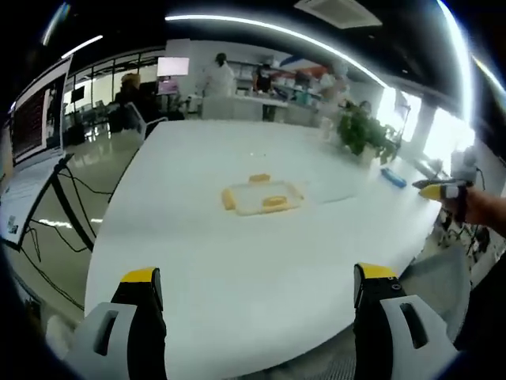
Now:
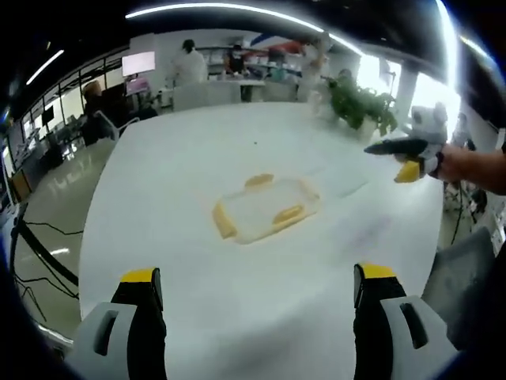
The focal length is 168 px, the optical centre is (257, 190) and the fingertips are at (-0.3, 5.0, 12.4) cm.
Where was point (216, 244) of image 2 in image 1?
[219, 213]
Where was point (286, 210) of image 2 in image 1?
[272, 198]
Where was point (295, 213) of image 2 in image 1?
[279, 201]
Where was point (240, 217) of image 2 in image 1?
[241, 199]
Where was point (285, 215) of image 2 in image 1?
[272, 201]
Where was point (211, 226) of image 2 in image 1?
[218, 201]
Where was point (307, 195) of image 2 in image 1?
[294, 194]
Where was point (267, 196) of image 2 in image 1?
[264, 190]
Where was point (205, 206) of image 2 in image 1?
[216, 188]
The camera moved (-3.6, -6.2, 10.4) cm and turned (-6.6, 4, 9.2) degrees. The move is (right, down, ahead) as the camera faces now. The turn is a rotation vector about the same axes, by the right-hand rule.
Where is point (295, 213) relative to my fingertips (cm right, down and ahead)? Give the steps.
Same point in image 1: (279, 201)
Lens distortion: small
Without the rotation = (279, 201) rotated by (6.6, -4, -9.2) degrees = (267, 179)
Parallax in y = 179 - 213 = -34 px
Pixels from centre = 179 - 190 = -11 px
Depth = (focal length * move down - pixels from centre * move ahead) / parallax = (168 * (-6.2) - (-11) * 10.4) / (-34) = (-1041.6 - (-114.4)) / (-34) = -927.2 / (-34) = 27.3 cm
Right of the camera = (x - centre x) * depth / focal length = (295 - 257) * 27.3 / 168 = 6.2 cm
Down from the camera = (y - centre y) * depth / focal length = (213 - 190) * 27.3 / 168 = 3.7 cm
Offset = (right, down, depth) - fingertips = (6.2, 3.7, 27.3) - (-0.3, 5.0, 12.4) = (6.5, -1.3, 14.9) cm
Is that point where the fingertips would close? no
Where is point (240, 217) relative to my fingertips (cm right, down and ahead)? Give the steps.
Same point in image 1: (241, 199)
Lens distortion: small
Without the rotation = (241, 199) rotated by (6.6, -4, -9.2) degrees = (229, 183)
Parallax in y = 183 - 217 = -34 px
Pixels from centre = 183 - 190 = -7 px
Depth = (focal length * move down - pixels from centre * move ahead) / parallax = (168 * (-6.2) - (-7) * 10.4) / (-34) = (-1041.6 - (-72.8)) / (-34) = -968.8 / (-34) = 28.5 cm
Right of the camera = (x - centre x) * depth / focal length = (240 - 257) * 28.5 / 168 = -2.9 cm
Down from the camera = (y - centre y) * depth / focal length = (217 - 190) * 28.5 / 168 = 4.6 cm
Offset = (right, down, depth) - fingertips = (-2.9, 4.6, 28.5) - (-0.3, 5.0, 12.4) = (-2.6, -0.4, 16.1) cm
Is that point where the fingertips would close? no
